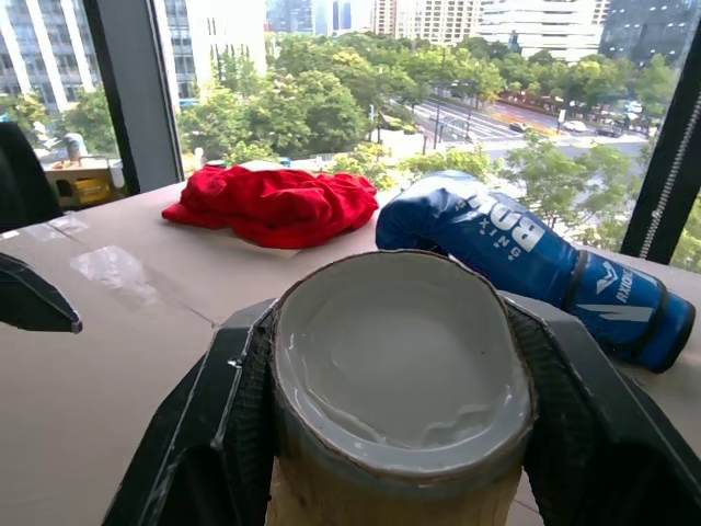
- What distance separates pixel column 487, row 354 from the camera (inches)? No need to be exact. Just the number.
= 3
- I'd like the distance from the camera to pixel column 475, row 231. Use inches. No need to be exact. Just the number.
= 13
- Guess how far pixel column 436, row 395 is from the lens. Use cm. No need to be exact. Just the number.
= 7
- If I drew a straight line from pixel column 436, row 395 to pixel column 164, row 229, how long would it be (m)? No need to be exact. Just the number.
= 0.59
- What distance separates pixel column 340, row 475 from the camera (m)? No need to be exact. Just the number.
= 0.06
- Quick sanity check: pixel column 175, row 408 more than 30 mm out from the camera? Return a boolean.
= true
